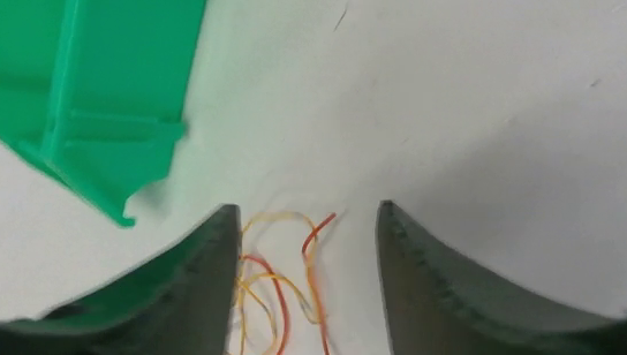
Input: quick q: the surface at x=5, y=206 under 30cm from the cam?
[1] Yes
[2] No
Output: [2]
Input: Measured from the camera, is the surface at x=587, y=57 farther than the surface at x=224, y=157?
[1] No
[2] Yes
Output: [1]
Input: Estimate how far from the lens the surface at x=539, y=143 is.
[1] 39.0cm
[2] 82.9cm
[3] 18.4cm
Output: [3]
